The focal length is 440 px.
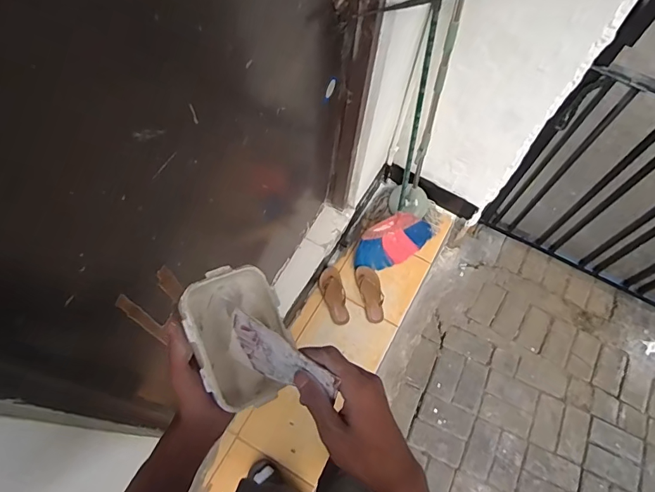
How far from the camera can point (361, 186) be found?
1.64m

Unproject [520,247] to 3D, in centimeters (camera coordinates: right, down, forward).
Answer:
(93.9, 0.8, 213.6)

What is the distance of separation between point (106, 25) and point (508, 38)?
3.353 feet

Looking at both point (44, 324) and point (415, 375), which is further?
point (415, 375)

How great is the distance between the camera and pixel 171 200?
2.234 ft

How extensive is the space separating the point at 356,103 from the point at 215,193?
0.56 metres

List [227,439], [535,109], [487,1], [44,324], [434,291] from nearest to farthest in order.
[44,324] < [487,1] < [535,109] < [227,439] < [434,291]

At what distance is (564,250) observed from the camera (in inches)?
77.03

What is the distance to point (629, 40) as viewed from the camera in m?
1.08

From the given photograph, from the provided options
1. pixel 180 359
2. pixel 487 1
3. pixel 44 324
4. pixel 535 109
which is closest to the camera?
pixel 180 359

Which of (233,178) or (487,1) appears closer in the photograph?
(233,178)

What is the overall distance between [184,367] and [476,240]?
6.212ft

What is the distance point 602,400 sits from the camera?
1.82 metres

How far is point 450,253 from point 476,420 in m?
0.73

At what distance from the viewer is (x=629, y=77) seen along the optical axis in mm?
1230

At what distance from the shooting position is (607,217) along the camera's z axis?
1.75 meters

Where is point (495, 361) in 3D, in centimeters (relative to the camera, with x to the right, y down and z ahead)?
(71.8, 49.1, 187.3)

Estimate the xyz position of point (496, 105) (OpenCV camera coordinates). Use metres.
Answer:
(0.506, -0.419, 1.308)

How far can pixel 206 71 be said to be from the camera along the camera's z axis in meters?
0.61

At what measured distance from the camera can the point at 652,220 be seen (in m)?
1.61

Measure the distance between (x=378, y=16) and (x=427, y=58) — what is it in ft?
1.12

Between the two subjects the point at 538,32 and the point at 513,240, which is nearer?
the point at 538,32

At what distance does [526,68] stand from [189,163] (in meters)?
0.95
